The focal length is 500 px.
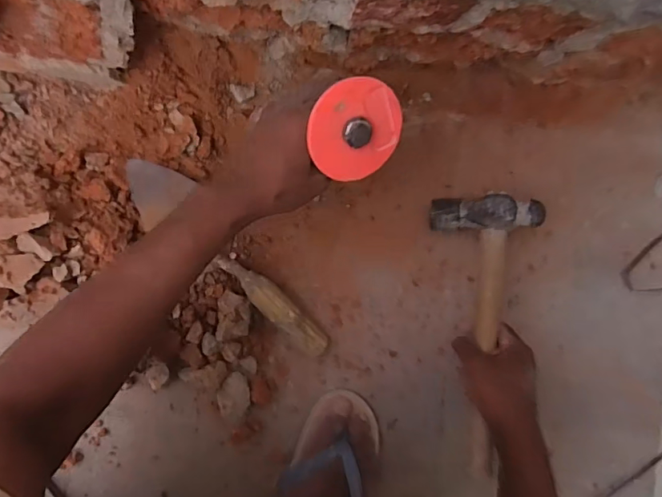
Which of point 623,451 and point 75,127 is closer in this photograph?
point 75,127

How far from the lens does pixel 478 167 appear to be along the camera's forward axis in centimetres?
65.1

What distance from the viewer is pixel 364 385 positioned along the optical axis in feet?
2.020

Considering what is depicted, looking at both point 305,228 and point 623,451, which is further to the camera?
point 623,451

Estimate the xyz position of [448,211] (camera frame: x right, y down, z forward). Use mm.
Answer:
(130, -40, 598)

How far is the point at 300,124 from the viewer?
15.19 inches

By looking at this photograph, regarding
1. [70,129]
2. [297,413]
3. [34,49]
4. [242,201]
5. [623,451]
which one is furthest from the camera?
[623,451]

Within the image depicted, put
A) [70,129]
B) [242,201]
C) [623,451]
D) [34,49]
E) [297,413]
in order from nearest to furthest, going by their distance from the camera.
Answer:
1. [242,201]
2. [34,49]
3. [70,129]
4. [297,413]
5. [623,451]

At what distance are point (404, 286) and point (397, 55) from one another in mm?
266

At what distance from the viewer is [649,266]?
2.296 feet

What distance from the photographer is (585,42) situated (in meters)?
0.541

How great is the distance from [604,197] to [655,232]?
0.086 metres

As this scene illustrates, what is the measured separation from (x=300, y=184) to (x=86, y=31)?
279 millimetres

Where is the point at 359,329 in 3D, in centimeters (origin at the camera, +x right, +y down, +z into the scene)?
(3.1, 10.3, 61.7)

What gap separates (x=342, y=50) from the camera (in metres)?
0.559

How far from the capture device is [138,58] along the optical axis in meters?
0.537

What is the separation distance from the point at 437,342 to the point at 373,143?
318 millimetres

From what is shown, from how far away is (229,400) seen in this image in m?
0.564

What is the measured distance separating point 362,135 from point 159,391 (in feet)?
1.277

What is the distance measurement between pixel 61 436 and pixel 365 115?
324mm

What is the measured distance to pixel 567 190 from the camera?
26.48 inches

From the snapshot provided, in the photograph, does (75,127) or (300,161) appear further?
(75,127)

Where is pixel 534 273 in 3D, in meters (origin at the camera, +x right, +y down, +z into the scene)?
(0.249, 0.035, 0.659)
